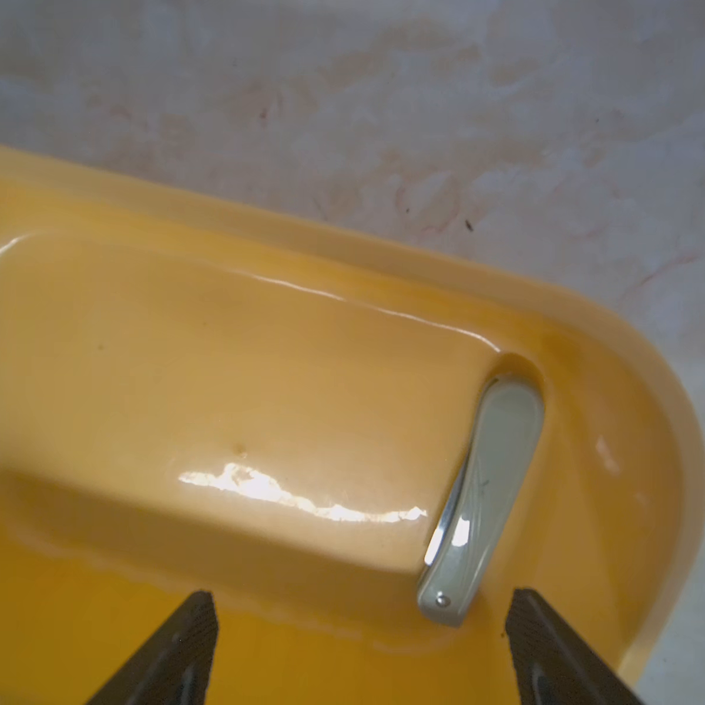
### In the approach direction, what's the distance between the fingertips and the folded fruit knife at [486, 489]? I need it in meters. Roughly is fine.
approximately 0.04 m

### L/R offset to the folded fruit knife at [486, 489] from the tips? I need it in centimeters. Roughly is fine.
4 cm right

